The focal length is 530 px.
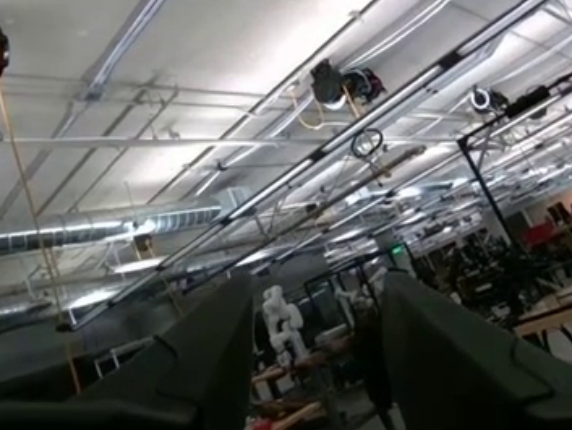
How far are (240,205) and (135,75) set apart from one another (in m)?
2.271

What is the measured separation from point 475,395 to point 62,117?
3605mm

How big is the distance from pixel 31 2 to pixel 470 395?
2.830 m

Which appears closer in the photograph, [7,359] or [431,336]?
[431,336]

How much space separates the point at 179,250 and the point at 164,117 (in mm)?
1812

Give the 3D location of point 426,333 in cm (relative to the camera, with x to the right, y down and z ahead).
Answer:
(2.2, 1.8, 8.3)

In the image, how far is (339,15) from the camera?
3668 millimetres

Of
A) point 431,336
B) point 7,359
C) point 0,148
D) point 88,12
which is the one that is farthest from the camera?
point 7,359

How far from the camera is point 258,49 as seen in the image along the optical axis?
11.863 feet

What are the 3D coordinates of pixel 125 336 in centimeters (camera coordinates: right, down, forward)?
(-159.5, 120.6, 516.9)

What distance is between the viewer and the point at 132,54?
3.085m

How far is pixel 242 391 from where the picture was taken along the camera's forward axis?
0.086 meters

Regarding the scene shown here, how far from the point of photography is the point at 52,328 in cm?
493.7

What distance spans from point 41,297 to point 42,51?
108.74 inches

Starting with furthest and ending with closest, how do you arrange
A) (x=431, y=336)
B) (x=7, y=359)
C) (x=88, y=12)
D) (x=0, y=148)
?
(x=7, y=359)
(x=0, y=148)
(x=88, y=12)
(x=431, y=336)

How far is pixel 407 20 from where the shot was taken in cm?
409.6

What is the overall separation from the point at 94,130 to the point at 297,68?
1582 millimetres

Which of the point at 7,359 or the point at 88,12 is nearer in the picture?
the point at 88,12

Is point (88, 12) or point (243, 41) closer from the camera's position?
point (88, 12)

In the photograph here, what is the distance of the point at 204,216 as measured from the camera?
5300 millimetres

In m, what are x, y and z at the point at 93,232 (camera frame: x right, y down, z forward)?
(-1.698, 0.157, 4.553)

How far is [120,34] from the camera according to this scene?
2809 mm

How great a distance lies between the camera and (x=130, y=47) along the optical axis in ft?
9.652
